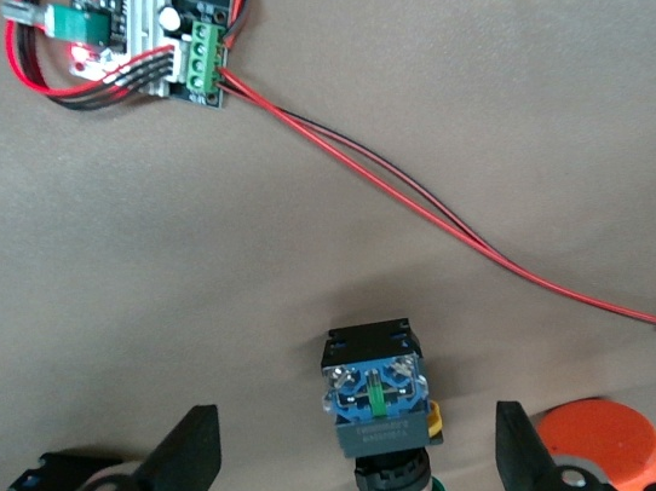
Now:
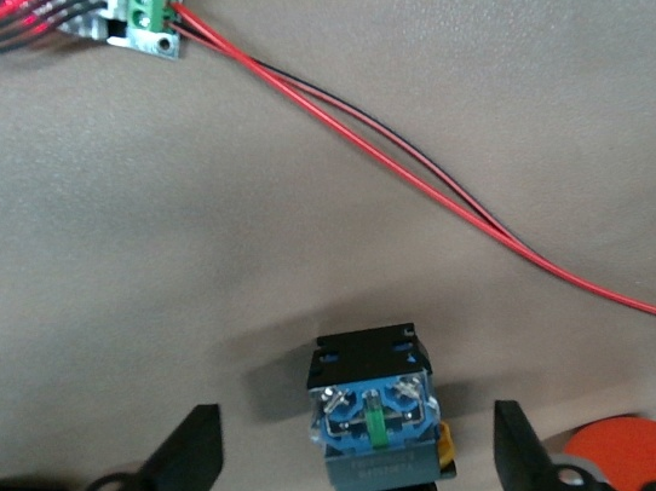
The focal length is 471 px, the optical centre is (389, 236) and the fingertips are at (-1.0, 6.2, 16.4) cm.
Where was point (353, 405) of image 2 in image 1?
[358, 381]
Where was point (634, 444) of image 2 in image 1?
[599, 423]
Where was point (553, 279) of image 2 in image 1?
[524, 281]
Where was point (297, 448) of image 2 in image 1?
[313, 417]
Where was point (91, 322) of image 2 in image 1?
[146, 317]
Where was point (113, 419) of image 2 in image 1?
[160, 398]
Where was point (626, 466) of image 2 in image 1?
[592, 442]
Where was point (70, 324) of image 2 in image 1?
[130, 319]
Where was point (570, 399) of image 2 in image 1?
[542, 384]
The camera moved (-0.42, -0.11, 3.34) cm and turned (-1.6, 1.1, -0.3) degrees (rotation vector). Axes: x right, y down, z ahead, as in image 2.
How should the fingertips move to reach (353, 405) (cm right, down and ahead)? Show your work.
Same point in image 1: (358, 381)
Lens distortion: small
Without the rotation = (358, 381) rotated by (1.6, -1.1, 0.3) degrees = (348, 367)
Disparity in y = 367 - 405 = -38 px
Pixels from centre = 367 - 236 = 131 px
Depth = (focal length * move down - pixels from centre * move ahead) / disparity = (471 * (-0.11) - 131 * 3.34) / (-38) = (-51.81 - 437.54) / (-38) = -489.35 / (-38) = 12.9 cm
Right of the camera = (x - centre x) * depth / focal length = (353 - 389) * 12.9 / 471 = -1.0 cm
Down from the camera = (y - centre y) * depth / focal length = (405 - 236) * 12.9 / 471 = 4.6 cm
From the fingertips = (right, down, depth) - fingertips = (-1.0, 4.6, 12.9) - (-1.0, 6.2, 16.4) = (0.0, -1.6, -3.5) cm
Between the fingers? no
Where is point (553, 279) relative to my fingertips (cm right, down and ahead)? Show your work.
Same point in image 1: (524, 281)
Lens distortion: small
Without the rotation = (524, 281) rotated by (1.6, -1.1, 0.3) degrees = (514, 268)
Disparity in x = 514 - 553 = -39 px
Pixels from centre = 514 - 389 = 125 px
Depth = (focal length * move right - pixels from centre * move ahead) / disparity = (471 * (-0.42) - 125 * 3.34) / (-39) = (-197.82 - 417.5) / (-39) = -615.32 / (-39) = 15.8 cm
Right of the camera = (x - centre x) * depth / focal length = (553 - 389) * 15.8 / 471 = 5.5 cm
Down from the camera = (y - centre y) * depth / focal length = (279 - 236) * 15.8 / 471 = 1.4 cm
From the fingertips = (right, down, depth) - fingertips = (5.5, 1.4, 15.8) - (-1.0, 6.2, 16.4) = (6.5, -4.8, -0.6) cm
Between the fingers? no
